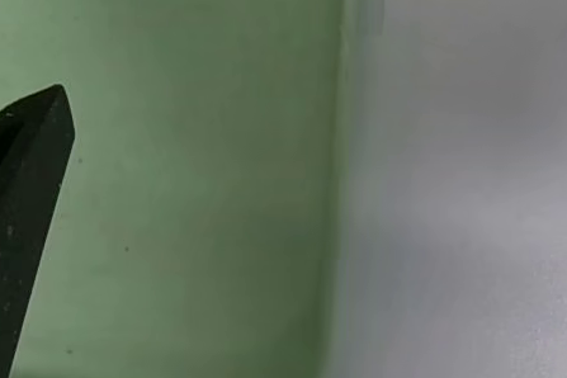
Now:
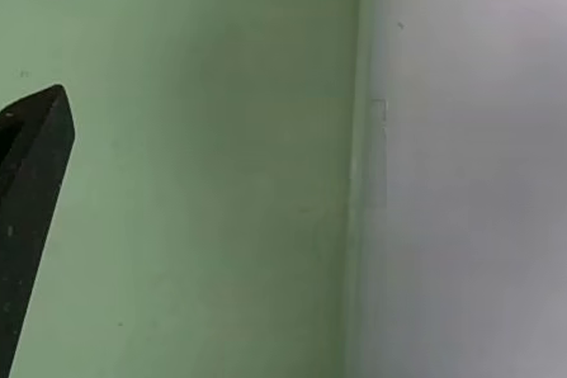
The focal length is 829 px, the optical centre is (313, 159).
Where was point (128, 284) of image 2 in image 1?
[84, 121]
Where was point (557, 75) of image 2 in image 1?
out of view
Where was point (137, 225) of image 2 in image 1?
[91, 53]
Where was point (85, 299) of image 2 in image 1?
hidden
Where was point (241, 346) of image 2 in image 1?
[216, 192]
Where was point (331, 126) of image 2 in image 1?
out of view
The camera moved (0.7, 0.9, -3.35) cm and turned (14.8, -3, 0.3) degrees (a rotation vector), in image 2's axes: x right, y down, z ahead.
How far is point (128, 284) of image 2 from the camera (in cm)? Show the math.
Same point in image 1: (84, 121)
Lens distortion: small
Corrected for the turn = (84, 121) rotated by (-14.8, 3, -0.3) degrees = (126, 338)
Shift in y = 338 − 284 = 54 px
Pixels from centre = 338 − 159 = 179 px
Depth = (focal length × move down − pixels from centre × move ahead) ÷ shift = (829 × 0.9 − 179 × (-3.35)) ÷ 54 = (746.1 − (-599.65)) ÷ 54 = 1345.75 ÷ 54 = 24.9 cm
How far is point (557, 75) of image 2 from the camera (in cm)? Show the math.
Same point in image 1: out of view, so can't triangulate
Estimated depth ≈ 22.6 cm
